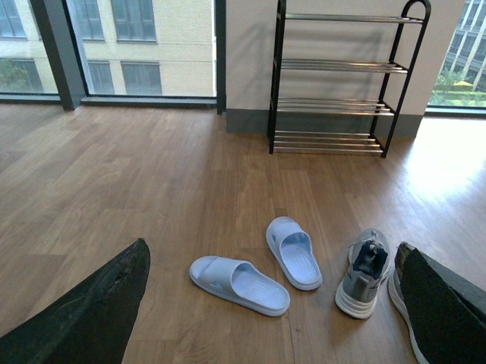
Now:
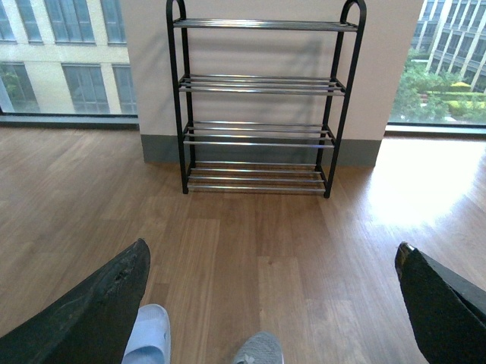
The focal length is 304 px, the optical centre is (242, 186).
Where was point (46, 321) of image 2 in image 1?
on the gripper
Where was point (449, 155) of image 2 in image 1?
[451, 155]
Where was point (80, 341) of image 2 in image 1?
on the gripper
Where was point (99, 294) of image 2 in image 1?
on the gripper
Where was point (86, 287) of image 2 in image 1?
on the gripper
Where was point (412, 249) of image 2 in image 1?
on the gripper
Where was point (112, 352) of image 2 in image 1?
on the gripper
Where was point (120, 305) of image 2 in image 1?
on the gripper
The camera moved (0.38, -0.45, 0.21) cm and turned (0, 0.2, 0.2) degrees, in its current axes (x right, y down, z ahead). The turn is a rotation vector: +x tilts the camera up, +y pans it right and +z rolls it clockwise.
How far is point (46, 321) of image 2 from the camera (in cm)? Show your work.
Match in image 1: it moves with the camera, so can't triangulate
Depth by eye ≈ 6.5 cm
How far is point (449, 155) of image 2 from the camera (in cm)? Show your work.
Match in image 1: (451, 155)
Lens distortion: small
With the camera's turn undone = (451, 155) rotated by (0, -0.2, -0.2) degrees = (449, 154)
Disparity in y = 154 − 155 = -1 px, too small to triangulate
Depth by eye ≈ 130.1 cm
